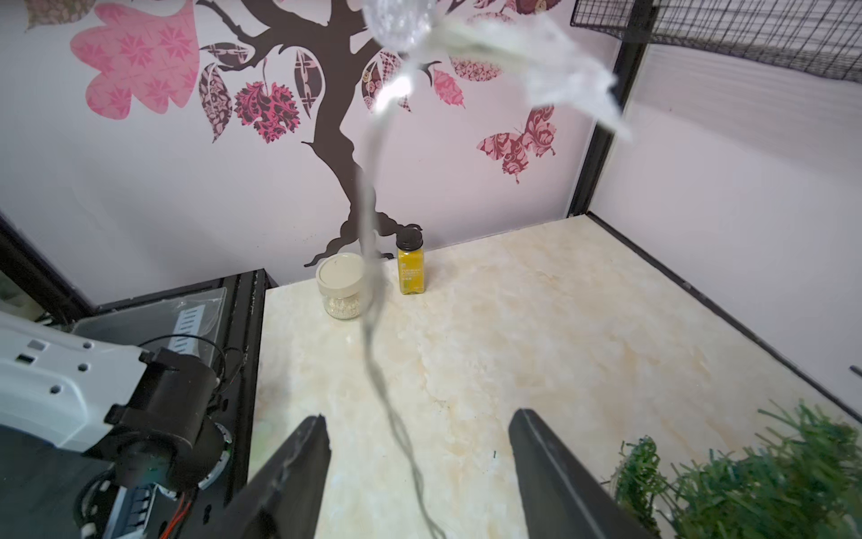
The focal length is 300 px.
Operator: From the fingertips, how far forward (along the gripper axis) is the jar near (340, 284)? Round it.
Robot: 34 centimeters
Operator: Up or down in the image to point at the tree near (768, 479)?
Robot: Down
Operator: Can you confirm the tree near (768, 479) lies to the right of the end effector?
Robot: Yes
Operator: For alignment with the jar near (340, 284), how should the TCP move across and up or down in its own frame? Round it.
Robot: Left 13 centimeters, then down 15 centimeters
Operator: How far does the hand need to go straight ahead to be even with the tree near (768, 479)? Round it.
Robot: 3 centimeters
